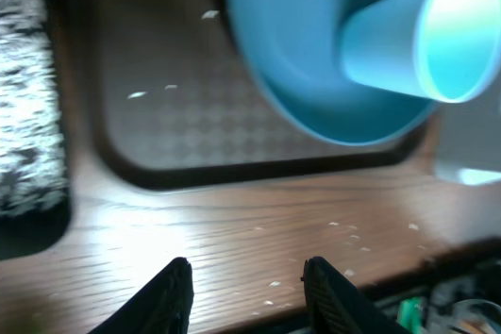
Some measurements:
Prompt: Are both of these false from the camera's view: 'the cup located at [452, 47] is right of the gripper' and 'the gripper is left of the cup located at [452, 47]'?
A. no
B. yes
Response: A

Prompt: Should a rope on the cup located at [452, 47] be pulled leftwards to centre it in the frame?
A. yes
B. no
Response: A

